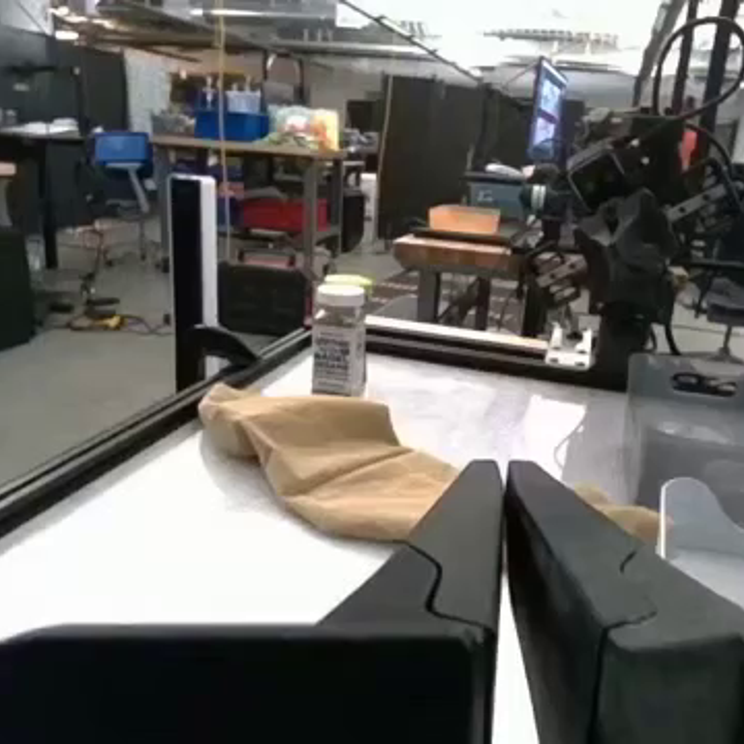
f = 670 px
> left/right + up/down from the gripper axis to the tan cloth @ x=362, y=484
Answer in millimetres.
left by 72 millimetres, then down by 182 millimetres
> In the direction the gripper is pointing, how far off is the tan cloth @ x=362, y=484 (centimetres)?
33.0 centimetres
